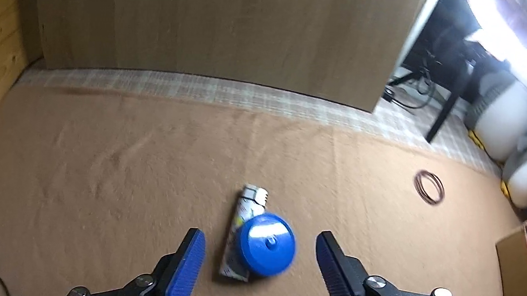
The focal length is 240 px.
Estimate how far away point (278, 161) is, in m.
0.24
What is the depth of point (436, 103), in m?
0.40
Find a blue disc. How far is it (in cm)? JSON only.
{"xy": [266, 239], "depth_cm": 17.4}
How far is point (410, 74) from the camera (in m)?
0.34
